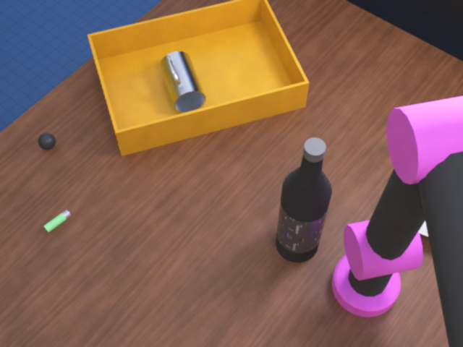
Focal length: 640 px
Operator: What's the camera's distance to the mug @ column 182, row 82?
1) 49.2 inches
2) 73.5 inches
3) 32.9 inches
Robot: 1
Operator: Checking: how far is the bottle @ column 304, row 205 from my camera right now?
1) 17.8 inches
2) 8.4 inches
3) 37.7 inches
4) 4.0 inches
Robot: 3
Operator: In this picture, how far from the camera is the ball @ column 47, row 141?
1) 31.6 inches
2) 48.1 inches
Robot: 2
Operator: How far off is the battery @ column 57, row 220 from whoever took this picture?
1) 97.8 inches
2) 20.9 inches
3) 9.7 inches
4) 45.2 inches
Robot: 4
